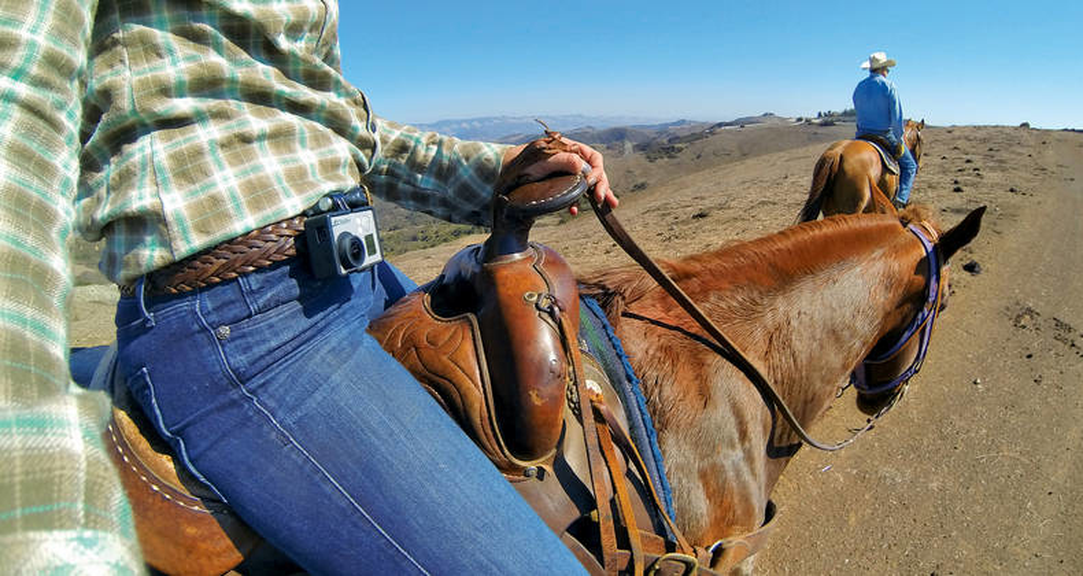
[request] Determine the additional camera distance of the surface at 709,418 over the silver compact camera seen at 343,236.
(A) 0.292 meters (B) 0.186 meters
[reply] (A)
[request] From the camera's point of view, is the surface at 204,250 more than 0.8 meters away?
(A) No (B) Yes
[reply] (A)
[request] Quick one: depth of the surface at 303,346?
(A) 0.882 meters (B) 0.628 meters (C) 0.447 meters
[reply] (B)
[request] What is the Euclidean distance between the surface at 151,107 and the silver compact camera seen at 343,236?
(A) 0.196 meters (B) 0.430 meters
[reply] (A)
[request] 1.3 meters: is the surface at 151,107 farther than that from the camera?
(A) No (B) Yes
[reply] (A)
[request] How far do you reckon the surface at 709,418 is from the surface at 303,346?
(A) 0.578 meters (B) 0.290 meters
[reply] (A)
